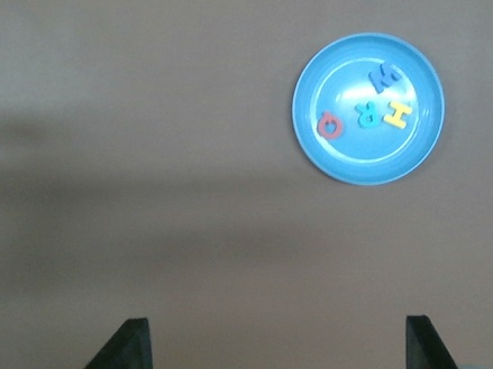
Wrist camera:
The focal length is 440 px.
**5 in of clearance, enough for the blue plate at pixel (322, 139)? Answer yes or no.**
No

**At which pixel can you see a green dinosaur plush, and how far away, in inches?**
I can't find the green dinosaur plush in this picture.

